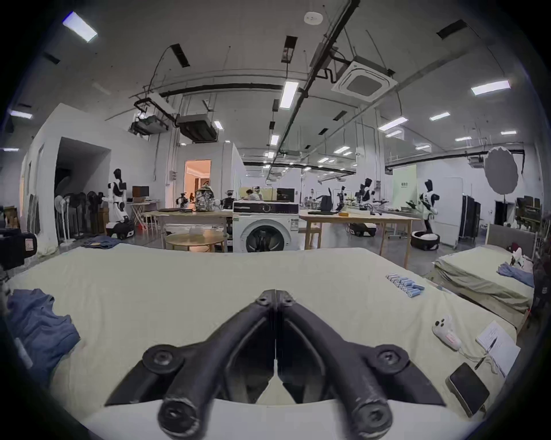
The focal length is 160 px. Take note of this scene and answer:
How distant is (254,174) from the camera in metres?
8.668

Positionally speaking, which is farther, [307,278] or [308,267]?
[308,267]

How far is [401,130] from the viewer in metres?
5.888

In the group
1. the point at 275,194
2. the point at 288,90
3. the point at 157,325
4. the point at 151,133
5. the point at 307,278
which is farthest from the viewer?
the point at 275,194

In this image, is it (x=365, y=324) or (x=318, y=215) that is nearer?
(x=365, y=324)

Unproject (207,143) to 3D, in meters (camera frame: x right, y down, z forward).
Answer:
(-2.747, -3.100, 5.796)

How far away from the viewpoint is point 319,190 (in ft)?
27.096

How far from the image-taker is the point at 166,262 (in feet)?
2.300

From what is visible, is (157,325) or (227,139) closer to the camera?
(157,325)

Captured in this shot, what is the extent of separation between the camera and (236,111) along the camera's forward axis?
6693 mm

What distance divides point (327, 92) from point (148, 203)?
24.464 feet

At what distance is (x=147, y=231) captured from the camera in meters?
3.456

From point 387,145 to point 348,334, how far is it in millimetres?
10533

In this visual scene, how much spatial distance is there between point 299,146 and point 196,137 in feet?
19.085

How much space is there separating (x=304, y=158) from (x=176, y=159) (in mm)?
6457

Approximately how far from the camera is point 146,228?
3.539 meters

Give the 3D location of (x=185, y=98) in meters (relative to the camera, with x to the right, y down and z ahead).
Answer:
(-3.589, -4.882, 4.685)

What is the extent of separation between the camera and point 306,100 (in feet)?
18.803

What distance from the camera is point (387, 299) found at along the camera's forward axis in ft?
1.442

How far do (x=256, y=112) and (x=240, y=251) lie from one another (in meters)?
7.870

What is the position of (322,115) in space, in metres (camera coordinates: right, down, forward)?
(2.361, -5.264, 6.948)

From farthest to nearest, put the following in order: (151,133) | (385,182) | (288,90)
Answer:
(385,182), (151,133), (288,90)

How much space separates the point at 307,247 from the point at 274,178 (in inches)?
292.44
